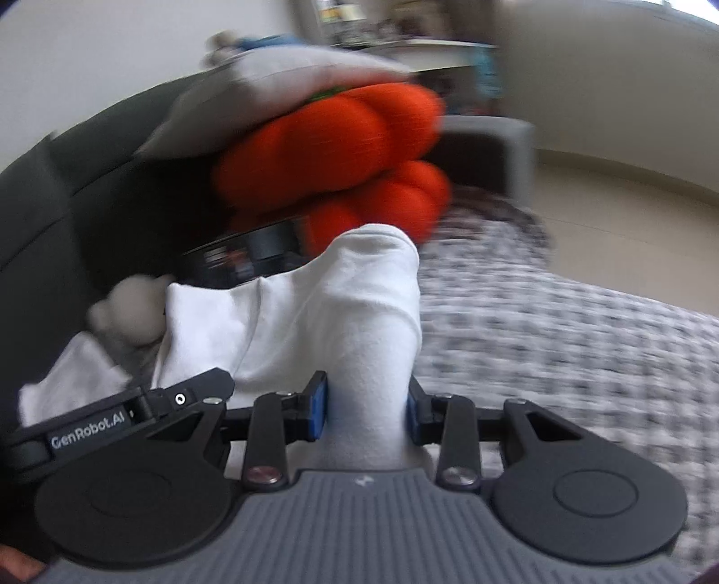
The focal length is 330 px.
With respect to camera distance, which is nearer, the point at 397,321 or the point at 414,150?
the point at 397,321

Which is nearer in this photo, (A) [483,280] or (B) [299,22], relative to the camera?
(A) [483,280]

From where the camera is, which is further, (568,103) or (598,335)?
(568,103)

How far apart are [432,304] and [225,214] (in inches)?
17.95

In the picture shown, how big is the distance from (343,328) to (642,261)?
1.280 m

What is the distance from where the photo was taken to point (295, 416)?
0.092 metres

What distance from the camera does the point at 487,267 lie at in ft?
1.355

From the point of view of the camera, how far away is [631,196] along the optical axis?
1205 millimetres

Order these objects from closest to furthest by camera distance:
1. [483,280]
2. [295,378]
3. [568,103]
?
1. [295,378]
2. [483,280]
3. [568,103]

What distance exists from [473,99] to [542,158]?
539mm

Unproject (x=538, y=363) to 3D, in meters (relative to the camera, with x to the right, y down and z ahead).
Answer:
(0.161, 0.059, 0.270)

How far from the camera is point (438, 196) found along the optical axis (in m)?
0.476

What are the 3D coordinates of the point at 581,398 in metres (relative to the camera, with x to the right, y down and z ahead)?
(0.187, 0.084, 0.230)

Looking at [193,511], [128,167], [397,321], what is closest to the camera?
[193,511]

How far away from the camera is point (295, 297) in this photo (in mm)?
191

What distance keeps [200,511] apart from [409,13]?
6.368ft

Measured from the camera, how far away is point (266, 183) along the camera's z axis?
14.94 inches

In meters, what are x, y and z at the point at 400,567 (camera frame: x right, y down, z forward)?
(0.006, 0.038, 0.036)

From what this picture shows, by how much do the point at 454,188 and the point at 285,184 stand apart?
1.045 feet

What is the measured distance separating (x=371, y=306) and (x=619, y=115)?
6.542ft

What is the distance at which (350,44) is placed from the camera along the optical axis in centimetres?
97.4

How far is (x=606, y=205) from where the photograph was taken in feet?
3.936

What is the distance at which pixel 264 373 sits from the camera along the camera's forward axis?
164mm
